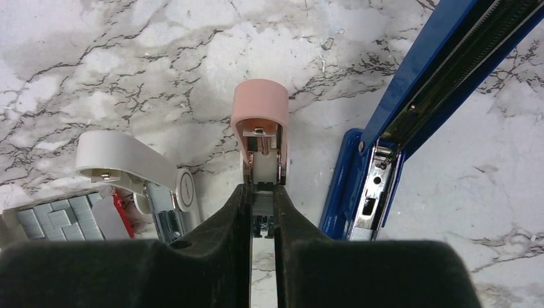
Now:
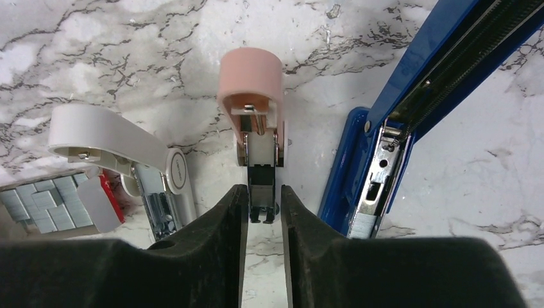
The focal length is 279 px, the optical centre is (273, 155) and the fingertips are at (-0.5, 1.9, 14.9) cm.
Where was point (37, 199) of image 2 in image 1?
[52, 218]
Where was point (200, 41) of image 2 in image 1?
[207, 71]
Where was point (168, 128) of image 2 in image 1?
[177, 150]
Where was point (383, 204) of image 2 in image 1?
[378, 218]
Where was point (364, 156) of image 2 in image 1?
[359, 174]
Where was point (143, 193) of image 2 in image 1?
[153, 211]
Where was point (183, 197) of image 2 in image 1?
[190, 215]
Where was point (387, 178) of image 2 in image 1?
[381, 193]
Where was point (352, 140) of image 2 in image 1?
[348, 159]
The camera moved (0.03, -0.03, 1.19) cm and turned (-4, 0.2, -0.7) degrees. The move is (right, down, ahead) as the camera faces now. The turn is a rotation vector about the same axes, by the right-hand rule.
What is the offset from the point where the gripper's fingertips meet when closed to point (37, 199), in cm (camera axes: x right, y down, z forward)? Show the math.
In image 1: (52, 218)
Lens distortion: small
Corrected for the turn = (52, 218) rotated by (4, -0.2, 0.7) degrees = (53, 195)
Parallax in x = 53 − 37 = 16 px
Pixels from centre = 53 − 273 = -220 px
Depth = (focal length × move right − pixels from centre × move ahead) ÷ parallax = (279 × 0.03 − (-220) × 1.19) ÷ 16 = (8.37 − (-261.8)) ÷ 16 = 270.17 ÷ 16 = 16.9 cm
Right of the camera ≈ -14.5 cm
Down from the camera ≈ 2.7 cm
Offset = (right, down, depth) − fingertips = (-14.5, 2.7, 16.9) − (-0.5, 1.9, 14.9) = (-14.0, 0.8, 2.0) cm
Is that point where the fingertips would close? no
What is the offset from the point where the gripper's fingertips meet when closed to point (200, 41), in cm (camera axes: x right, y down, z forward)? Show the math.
In image 1: (207, 71)
Lens distortion: small
Corrected for the turn = (207, 71) rotated by (4, -0.2, 0.7) degrees = (206, 48)
Parallax in y = 48 − 41 = 7 px, too small to triangulate
Depth ≈ 14.7 cm
Right of the camera = (x − centre x) × depth ÷ focal length = (200 − 273) × 14.7 ÷ 279 = -3.8 cm
Down from the camera = (y − centre y) × depth ÷ focal length = (41 − 155) × 14.7 ÷ 279 = -6.0 cm
Offset = (right, down, depth) − fingertips = (-3.8, -6.0, 14.7) − (-0.5, 1.9, 14.9) = (-3.3, -7.9, -0.2) cm
Is that point where the fingertips would close? no
